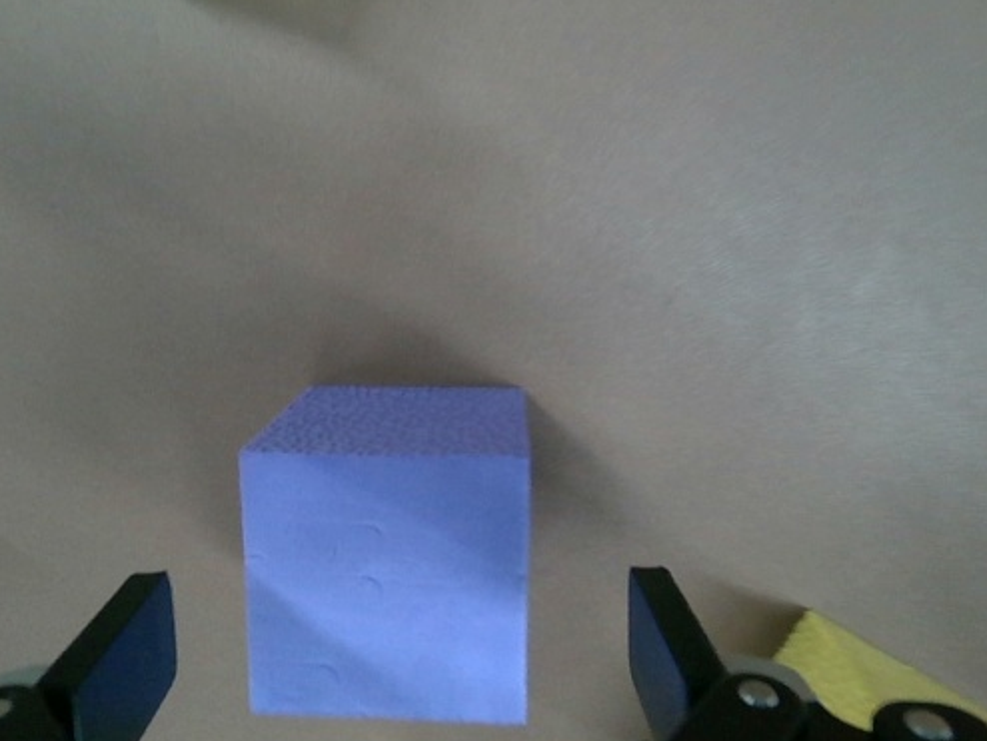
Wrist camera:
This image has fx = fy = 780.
The TCP, moving up or down in the tool frame to center on the purple block at pixel (388,494), needs to go 2 cm up.
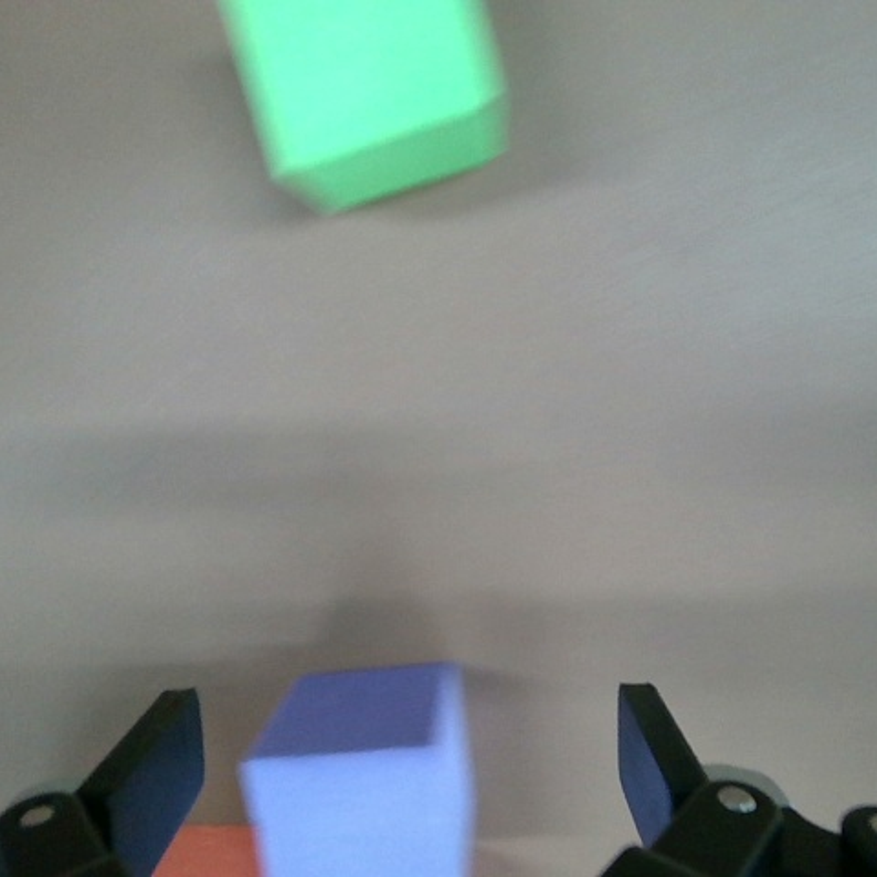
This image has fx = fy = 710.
The TCP, moving up or down in the tool frame to center on the purple foam cube, needs to go 4 cm down.
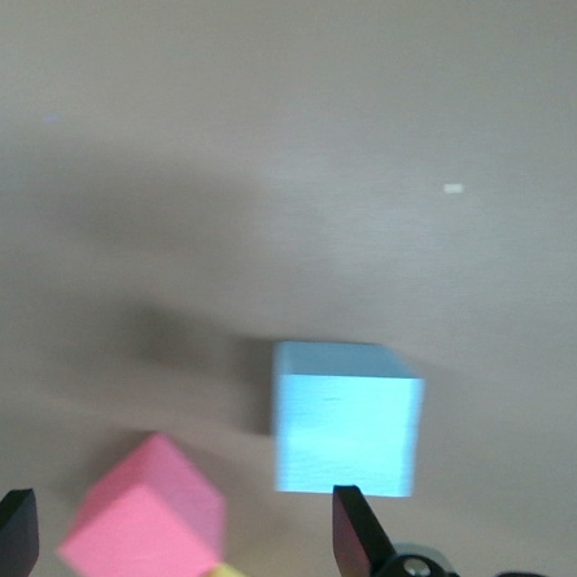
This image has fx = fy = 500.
The TCP, moving up or down in the tool frame to center on the red-pink block, needs to go 6 cm down.
